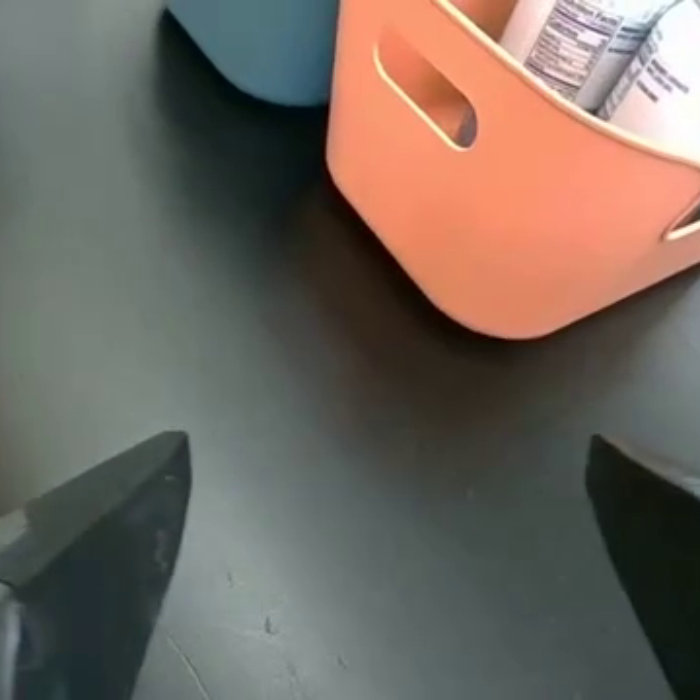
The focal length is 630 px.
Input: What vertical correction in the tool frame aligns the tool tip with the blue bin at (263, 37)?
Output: 9.3 centimetres up
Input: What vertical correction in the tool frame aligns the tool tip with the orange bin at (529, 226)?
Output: 1.9 centimetres up
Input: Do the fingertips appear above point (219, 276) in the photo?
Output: no
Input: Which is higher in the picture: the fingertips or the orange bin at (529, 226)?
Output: the orange bin at (529, 226)
